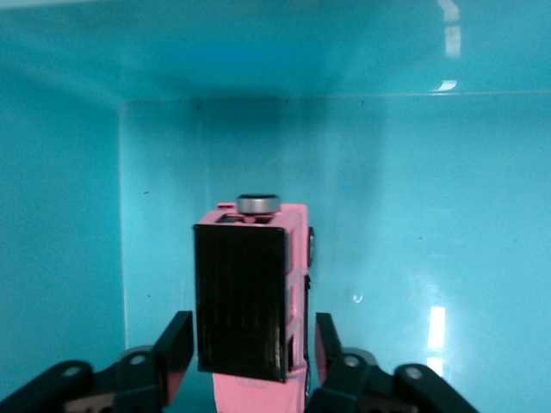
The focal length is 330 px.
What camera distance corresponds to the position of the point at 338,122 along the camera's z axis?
0.584 feet

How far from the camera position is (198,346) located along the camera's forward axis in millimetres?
142

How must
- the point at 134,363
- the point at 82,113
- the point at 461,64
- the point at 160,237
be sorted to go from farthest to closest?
the point at 160,237 > the point at 82,113 > the point at 461,64 > the point at 134,363

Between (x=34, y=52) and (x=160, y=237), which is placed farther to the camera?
(x=160, y=237)

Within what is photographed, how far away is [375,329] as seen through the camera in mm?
185

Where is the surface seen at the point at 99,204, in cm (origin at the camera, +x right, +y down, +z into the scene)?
(-10.2, -0.2, 19.0)

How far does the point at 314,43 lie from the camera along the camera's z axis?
0.12 meters

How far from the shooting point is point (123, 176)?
203 mm

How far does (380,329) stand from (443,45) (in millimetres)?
143

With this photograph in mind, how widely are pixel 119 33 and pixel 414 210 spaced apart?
6.08 inches

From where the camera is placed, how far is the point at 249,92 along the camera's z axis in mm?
176

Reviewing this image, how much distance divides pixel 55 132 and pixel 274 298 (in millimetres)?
134

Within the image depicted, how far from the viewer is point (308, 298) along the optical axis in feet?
0.62

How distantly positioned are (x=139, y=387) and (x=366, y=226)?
129 millimetres

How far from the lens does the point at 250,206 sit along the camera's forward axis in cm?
14.4

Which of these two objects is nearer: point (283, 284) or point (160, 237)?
point (283, 284)

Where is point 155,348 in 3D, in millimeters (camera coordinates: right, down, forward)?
(-46, 52, 124)

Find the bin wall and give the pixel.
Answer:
(386, 172)

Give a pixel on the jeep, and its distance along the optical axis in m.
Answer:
[250,302], 0.135 m
